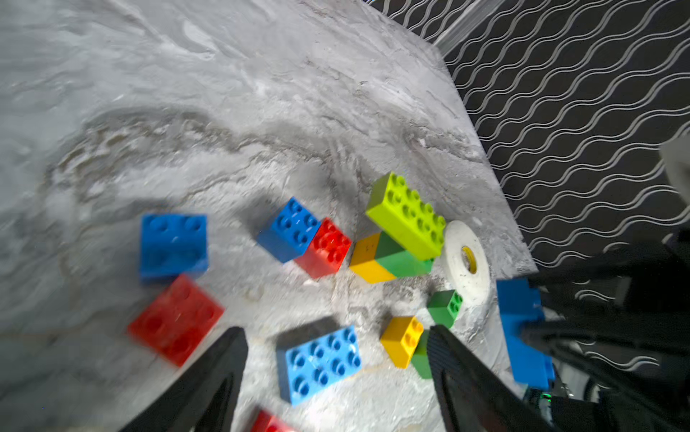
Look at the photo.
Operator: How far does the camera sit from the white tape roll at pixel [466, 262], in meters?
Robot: About 0.388 m.
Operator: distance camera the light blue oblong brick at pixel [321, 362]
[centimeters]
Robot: Roughly 18.0 cm.
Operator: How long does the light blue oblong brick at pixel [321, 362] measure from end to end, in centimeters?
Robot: It's about 6.1 cm long.
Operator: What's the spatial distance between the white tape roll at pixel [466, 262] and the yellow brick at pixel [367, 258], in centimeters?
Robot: I'd say 24.1 cm.
